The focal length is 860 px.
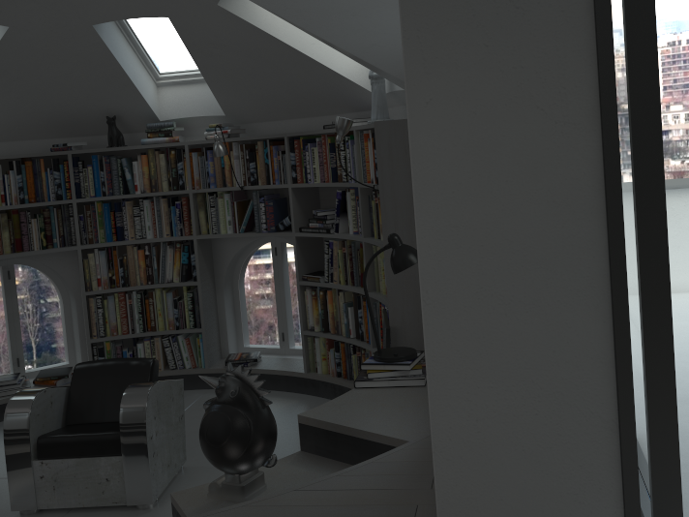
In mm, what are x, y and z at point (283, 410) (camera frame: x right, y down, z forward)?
(-454, 1127, 6481)

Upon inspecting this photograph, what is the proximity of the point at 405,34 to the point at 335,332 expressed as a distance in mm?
4371

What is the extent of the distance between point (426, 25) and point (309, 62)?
366cm

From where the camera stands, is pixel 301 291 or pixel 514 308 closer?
pixel 514 308

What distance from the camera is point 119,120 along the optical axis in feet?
23.4

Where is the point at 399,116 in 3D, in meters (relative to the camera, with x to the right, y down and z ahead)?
(0.38, -0.99, 5.94)

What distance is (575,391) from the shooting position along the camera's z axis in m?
2.40

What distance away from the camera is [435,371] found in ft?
8.08

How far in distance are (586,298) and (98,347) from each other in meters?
5.59

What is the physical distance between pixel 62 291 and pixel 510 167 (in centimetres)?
593

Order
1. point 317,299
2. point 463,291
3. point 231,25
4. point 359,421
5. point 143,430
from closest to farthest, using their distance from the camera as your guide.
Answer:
point 463,291
point 359,421
point 143,430
point 231,25
point 317,299

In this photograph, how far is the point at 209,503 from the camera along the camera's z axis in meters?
3.60

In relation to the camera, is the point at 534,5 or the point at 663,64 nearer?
the point at 534,5

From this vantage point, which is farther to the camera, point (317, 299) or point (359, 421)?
point (317, 299)

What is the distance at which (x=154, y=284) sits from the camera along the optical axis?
720 centimetres

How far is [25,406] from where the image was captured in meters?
4.95

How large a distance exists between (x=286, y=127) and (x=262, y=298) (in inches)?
841

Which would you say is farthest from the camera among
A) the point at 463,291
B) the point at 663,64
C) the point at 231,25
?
the point at 663,64

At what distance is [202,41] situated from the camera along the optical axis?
6.15 metres

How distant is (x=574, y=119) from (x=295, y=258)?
14.9ft

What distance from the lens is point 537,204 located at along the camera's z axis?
7.67ft

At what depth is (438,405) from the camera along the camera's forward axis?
2.47 m

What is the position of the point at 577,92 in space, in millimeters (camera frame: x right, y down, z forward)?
(628, -447, 2275)
